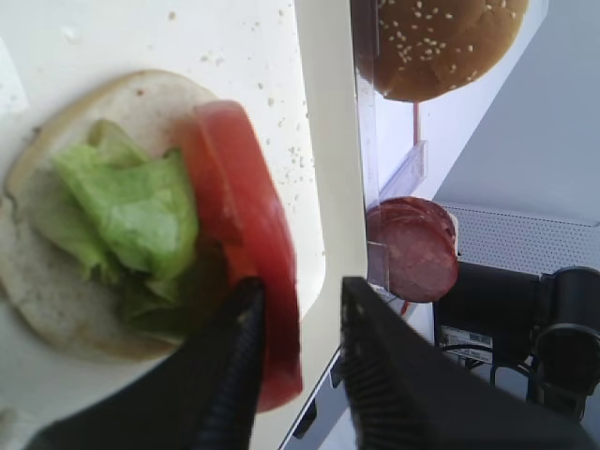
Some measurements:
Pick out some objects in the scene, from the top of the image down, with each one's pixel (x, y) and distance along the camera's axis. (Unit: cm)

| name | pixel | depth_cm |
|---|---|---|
| sesame burger bun | [429, 49] | 21.6 |
| white cutting board | [247, 52] | 18.5 |
| clear plastic container | [394, 157] | 37.2 |
| green lettuce leaf | [144, 214] | 10.5 |
| green lettuce leaf | [59, 218] | 10.3 |
| red salami slice | [423, 263] | 27.3 |
| white bread slice | [77, 316] | 11.4 |

